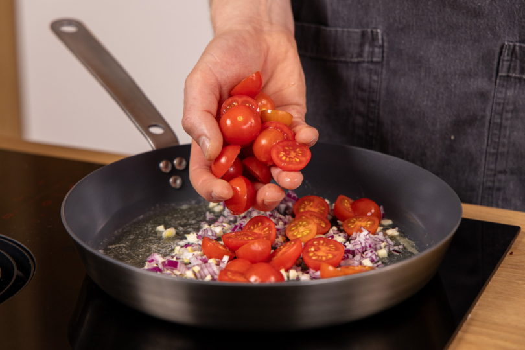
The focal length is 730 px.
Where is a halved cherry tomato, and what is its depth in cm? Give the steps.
Location: (240, 238)
Edges: (222, 241), (263, 234)
Apparent size = √((263 − 222)² + (241 − 234)²) = 42 px
Actual size ≈ 2.8 cm
Distance from the camera = focal length × actual size ÷ apparent size = 730 × 2.8 ÷ 42 = 48.7 cm
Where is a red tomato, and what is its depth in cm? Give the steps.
Location: (322, 253)
Edges: (303, 255), (344, 250)
Apparent size = √((344 − 303)² + (255 − 250)²) = 41 px
Actual size ≈ 2.8 cm
Distance from the camera = focal length × actual size ÷ apparent size = 730 × 2.8 ÷ 41 = 49.9 cm
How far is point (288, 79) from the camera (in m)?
0.638
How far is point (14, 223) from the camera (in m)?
0.549
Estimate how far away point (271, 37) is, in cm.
64.5
